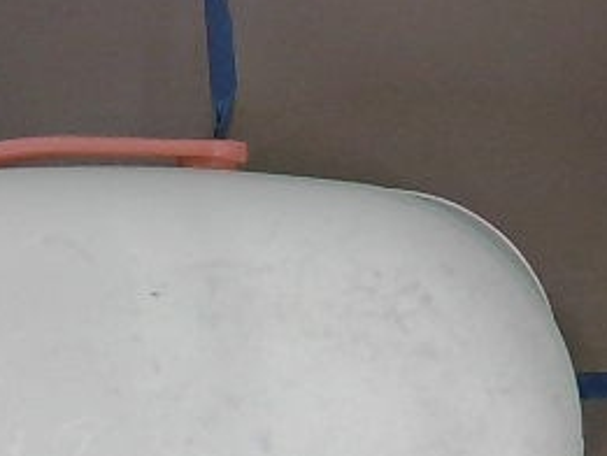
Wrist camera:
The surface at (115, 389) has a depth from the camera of 22.9 cm.
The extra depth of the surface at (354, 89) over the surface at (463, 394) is 18.6 cm.
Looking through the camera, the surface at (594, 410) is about 38.9 cm away.
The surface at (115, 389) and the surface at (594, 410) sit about 21.9 cm from each other.
